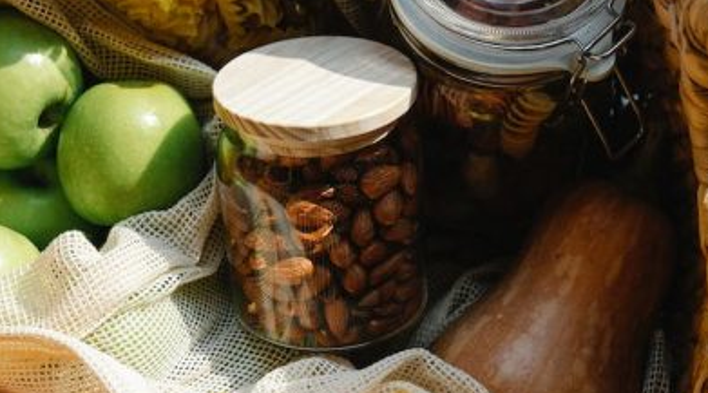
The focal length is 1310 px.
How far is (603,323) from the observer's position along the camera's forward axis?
810 millimetres

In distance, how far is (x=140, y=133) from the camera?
0.82 m

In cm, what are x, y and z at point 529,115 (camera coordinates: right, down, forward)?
(11, -5, 80)

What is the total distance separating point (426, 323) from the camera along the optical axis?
0.87m

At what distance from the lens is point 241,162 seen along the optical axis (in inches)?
30.9

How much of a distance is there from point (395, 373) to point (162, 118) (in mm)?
222

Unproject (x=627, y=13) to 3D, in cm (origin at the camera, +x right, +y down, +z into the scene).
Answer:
(17, -12, 85)

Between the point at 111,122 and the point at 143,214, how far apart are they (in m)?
0.06

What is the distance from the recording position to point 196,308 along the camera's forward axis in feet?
2.79

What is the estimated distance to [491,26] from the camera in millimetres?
772

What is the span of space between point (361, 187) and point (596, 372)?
18 centimetres

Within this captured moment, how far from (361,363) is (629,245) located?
0.19 m

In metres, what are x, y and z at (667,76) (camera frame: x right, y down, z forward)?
(0.20, -0.07, 0.83)

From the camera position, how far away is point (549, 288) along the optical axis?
2.69 feet

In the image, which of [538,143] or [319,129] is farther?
[538,143]

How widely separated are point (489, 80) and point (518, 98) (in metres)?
0.03

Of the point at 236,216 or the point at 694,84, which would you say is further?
the point at 236,216

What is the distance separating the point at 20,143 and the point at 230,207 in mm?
145

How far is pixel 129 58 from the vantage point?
874 mm

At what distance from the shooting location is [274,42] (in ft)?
2.81
